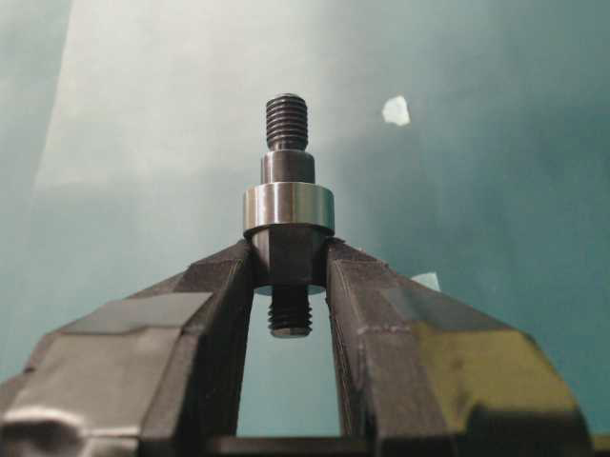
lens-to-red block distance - No red block in view
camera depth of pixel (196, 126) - 302 millimeters
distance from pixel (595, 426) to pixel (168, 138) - 219 millimeters
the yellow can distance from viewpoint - No yellow can in this image
